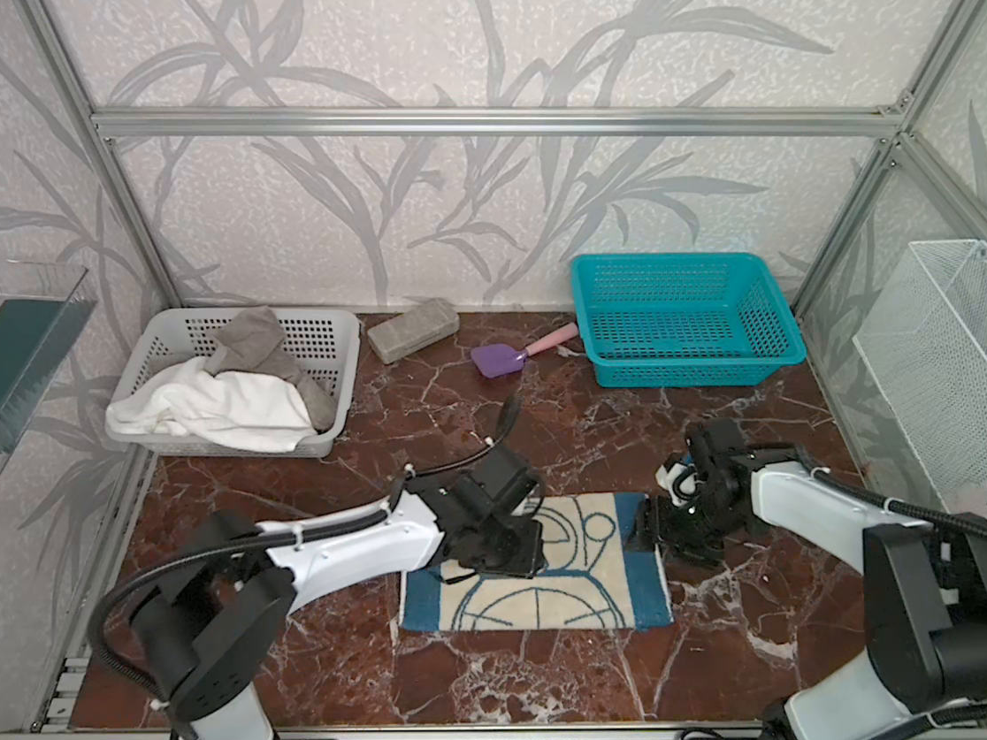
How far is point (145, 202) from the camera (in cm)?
108.9
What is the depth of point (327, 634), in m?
0.867
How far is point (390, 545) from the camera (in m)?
0.570
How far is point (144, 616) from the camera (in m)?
0.481
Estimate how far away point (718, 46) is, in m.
0.917
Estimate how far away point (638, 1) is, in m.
0.870
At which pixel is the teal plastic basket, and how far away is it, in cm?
(646, 318), 123.4 cm
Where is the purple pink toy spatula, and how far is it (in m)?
(493, 360), 1.180 m
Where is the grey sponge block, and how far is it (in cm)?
(432, 320), 119.1 cm
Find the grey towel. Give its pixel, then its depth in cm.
(251, 339), 106.6 cm
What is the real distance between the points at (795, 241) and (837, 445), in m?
0.374
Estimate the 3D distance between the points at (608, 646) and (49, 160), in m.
1.015
